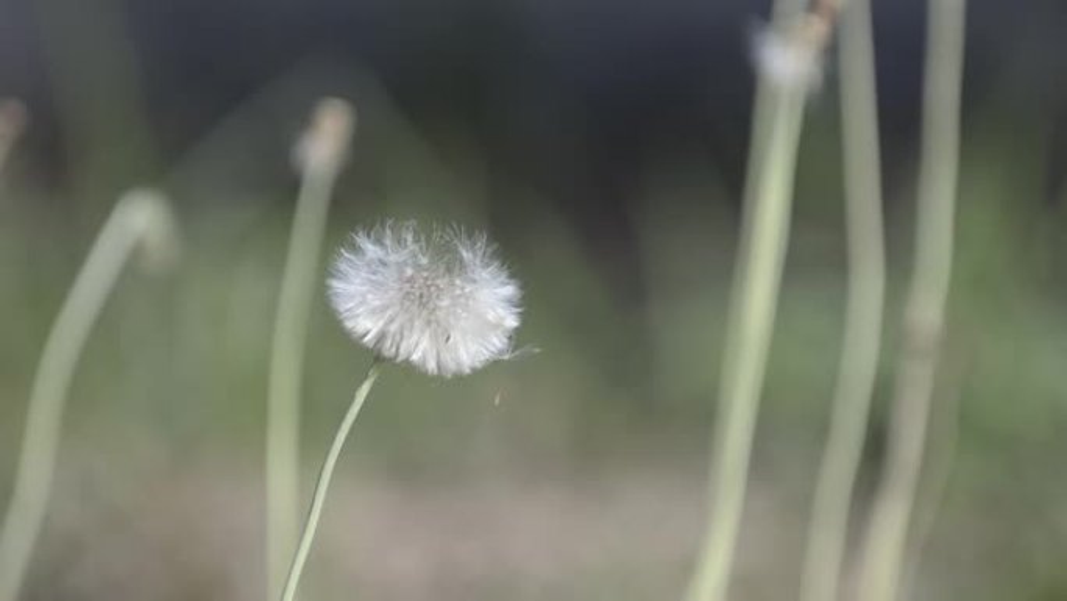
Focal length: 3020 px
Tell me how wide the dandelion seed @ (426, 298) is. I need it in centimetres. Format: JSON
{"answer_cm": 4}
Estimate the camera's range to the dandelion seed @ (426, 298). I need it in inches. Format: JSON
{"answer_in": 23}
